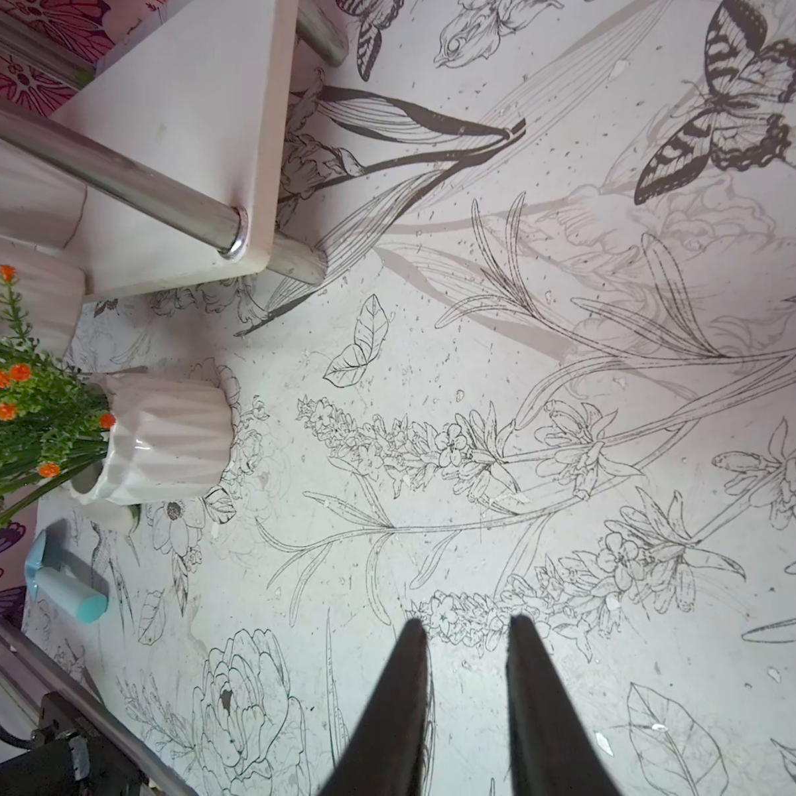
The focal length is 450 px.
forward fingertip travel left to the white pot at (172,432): 0.211 m
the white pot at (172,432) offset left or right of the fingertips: Left by 0.211 m
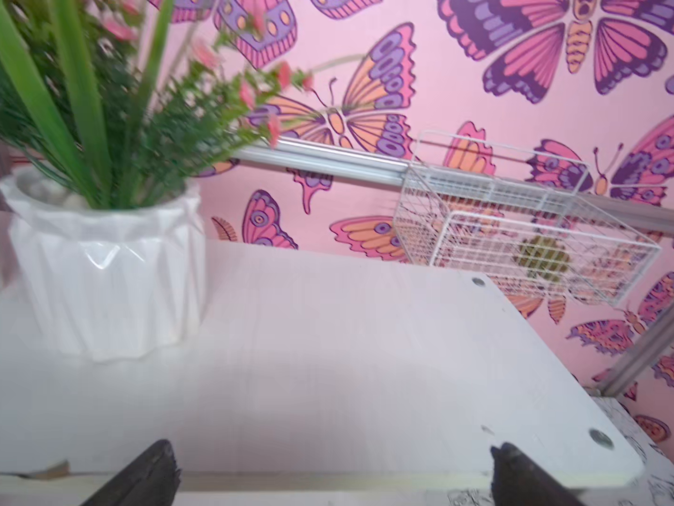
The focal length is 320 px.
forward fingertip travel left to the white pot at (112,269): 0.076 m
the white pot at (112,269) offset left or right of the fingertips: Left by 0.107 m
